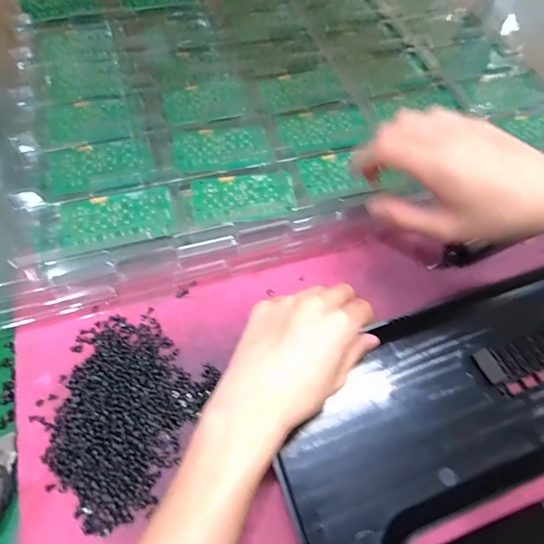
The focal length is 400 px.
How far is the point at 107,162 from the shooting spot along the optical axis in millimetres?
382

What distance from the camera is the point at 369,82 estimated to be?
1.514 ft

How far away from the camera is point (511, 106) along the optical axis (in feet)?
1.48

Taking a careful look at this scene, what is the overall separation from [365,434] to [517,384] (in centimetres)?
13.9

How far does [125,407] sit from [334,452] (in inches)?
6.44

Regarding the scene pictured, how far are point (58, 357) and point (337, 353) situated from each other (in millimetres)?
228

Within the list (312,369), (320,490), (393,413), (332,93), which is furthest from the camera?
(332,93)

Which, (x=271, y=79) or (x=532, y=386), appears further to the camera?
(x=271, y=79)

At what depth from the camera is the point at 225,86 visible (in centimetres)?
44.9

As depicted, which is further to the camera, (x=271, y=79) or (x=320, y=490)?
(x=271, y=79)

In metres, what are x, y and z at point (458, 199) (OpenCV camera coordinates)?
(0.123, -0.048, 0.258)

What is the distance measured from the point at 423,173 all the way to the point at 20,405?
345mm

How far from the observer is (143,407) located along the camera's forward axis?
1.015ft

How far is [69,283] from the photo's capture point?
322mm

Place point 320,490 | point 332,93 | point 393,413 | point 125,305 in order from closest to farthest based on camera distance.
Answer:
point 320,490, point 393,413, point 125,305, point 332,93

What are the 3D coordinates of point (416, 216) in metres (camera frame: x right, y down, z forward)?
(0.104, -0.040, 0.284)

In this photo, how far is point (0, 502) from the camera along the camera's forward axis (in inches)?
10.97

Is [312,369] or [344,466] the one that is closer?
[312,369]

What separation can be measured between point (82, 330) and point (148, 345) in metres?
0.06

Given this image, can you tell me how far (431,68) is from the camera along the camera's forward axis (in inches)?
18.84

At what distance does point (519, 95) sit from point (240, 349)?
453 millimetres

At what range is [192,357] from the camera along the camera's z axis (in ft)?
1.10

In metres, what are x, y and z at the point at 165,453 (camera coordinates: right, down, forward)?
(-0.079, 0.136, 0.299)
